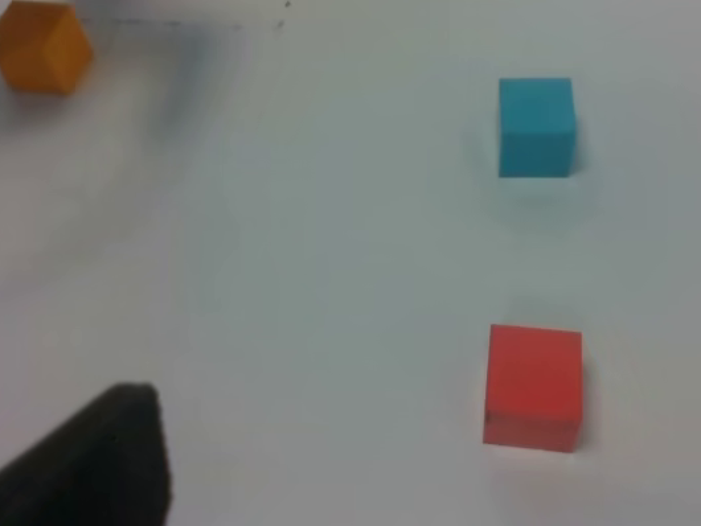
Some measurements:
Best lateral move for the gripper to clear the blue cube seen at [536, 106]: left.
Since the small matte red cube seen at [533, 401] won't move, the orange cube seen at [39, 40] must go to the right in the image to meet it.
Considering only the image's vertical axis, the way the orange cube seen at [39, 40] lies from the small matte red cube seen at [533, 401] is up.
